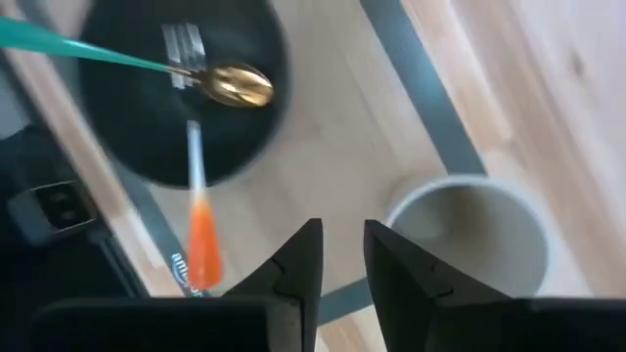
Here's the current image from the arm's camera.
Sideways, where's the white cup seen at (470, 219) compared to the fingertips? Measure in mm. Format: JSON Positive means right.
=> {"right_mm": 116}
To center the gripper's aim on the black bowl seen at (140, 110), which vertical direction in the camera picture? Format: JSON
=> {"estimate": "up"}
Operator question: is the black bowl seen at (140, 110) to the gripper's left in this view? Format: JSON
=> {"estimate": true}
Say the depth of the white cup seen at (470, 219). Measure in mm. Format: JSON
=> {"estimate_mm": 256}
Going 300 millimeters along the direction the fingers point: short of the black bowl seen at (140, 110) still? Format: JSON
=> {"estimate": false}
